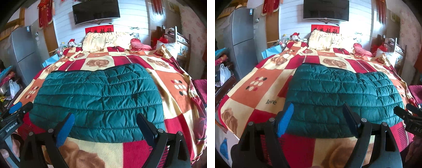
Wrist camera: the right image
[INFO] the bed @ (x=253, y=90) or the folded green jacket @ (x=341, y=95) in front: the folded green jacket
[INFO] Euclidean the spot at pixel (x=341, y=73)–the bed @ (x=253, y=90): 43.5 centimetres
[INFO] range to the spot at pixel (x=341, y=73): 27.5 centimetres
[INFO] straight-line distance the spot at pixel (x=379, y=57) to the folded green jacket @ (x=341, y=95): 106.8 centimetres
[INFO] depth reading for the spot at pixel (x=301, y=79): 24.5 centimetres
